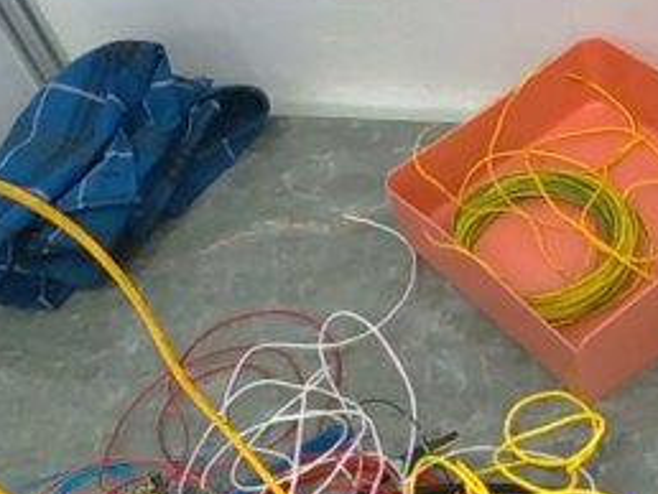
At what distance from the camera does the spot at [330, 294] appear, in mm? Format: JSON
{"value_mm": 722}

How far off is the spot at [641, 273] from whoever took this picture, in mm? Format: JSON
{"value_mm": 649}

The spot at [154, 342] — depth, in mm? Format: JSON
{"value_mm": 736}

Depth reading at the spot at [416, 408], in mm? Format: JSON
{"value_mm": 640}

